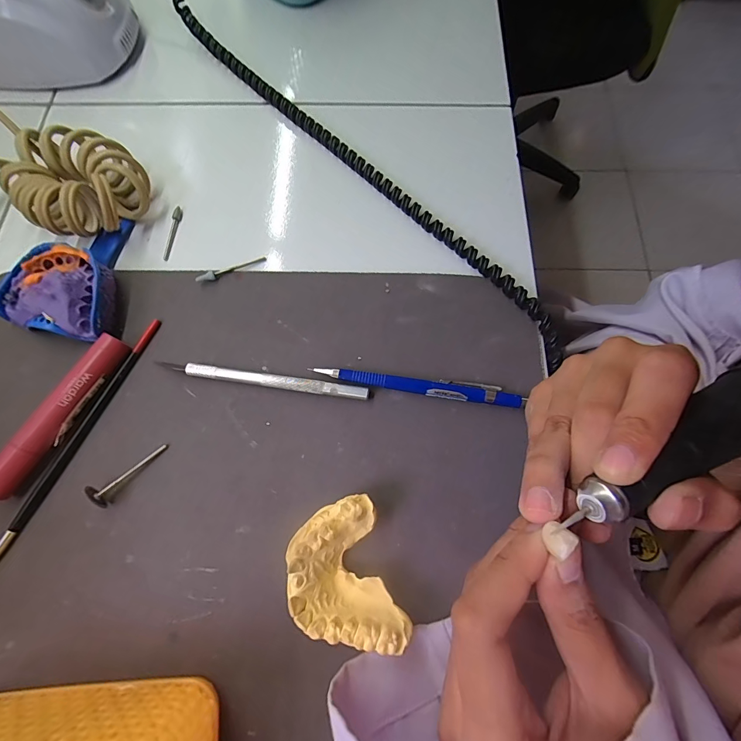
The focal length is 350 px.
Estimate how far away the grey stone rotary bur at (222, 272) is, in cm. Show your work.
Edges: (195, 279), (266, 261)
Physical span across the view ≈ 5.1 cm
Span in the image = √((266 - 195)² + (279 - 261)²) = 73 px
Depth = focal length × physical span / span in the image = 350 × 5.1 / 73 = 24.5 cm
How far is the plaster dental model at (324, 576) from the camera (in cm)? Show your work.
Edges: (358, 493), (358, 651)
Physical span across the view ≈ 8.1 cm
Span in the image = 651 - 493 = 158 px
Depth = focal length × physical span / span in the image = 350 × 8.1 / 158 = 17.9 cm
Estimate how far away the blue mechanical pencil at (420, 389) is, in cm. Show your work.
Edges: (312, 371), (526, 400)
Physical span across the view ≈ 13.4 cm
Span in the image = √((526 - 312)² + (400 - 371)²) = 216 px
Depth = focal length × physical span / span in the image = 350 × 13.4 / 216 = 21.7 cm
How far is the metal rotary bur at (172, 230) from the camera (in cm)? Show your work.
Edges: (178, 205), (166, 261)
Physical span across the view ≈ 4.2 cm
Span in the image = √((178 - 166)² + (261 - 205)²) = 57 px
Depth = focal length × physical span / span in the image = 350 × 4.2 / 57 = 25.8 cm
